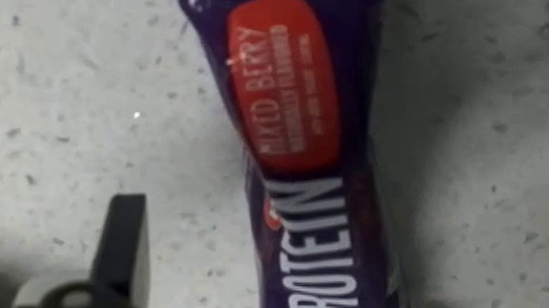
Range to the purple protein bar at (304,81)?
That's 150 millimetres.
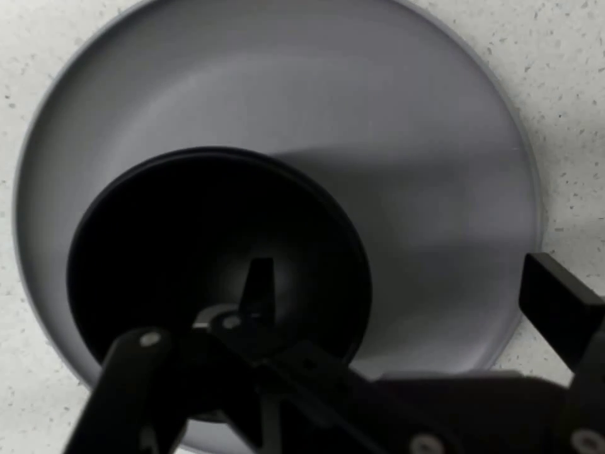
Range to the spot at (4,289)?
That's 257 millimetres.
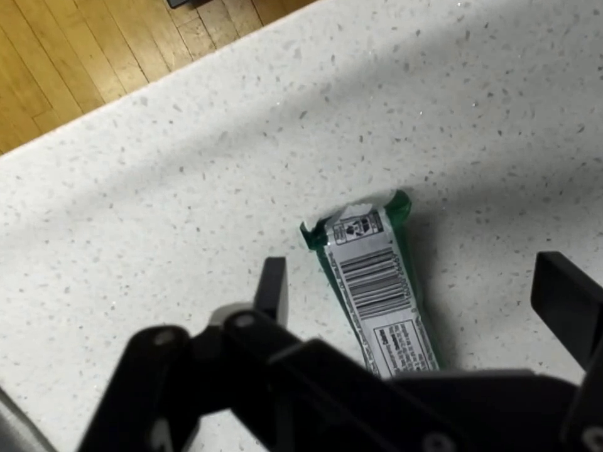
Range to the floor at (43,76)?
That's 1078 millimetres.
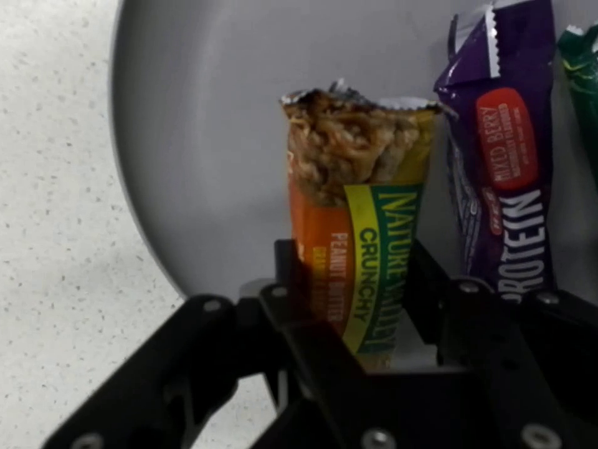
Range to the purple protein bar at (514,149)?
That's 172 millimetres.
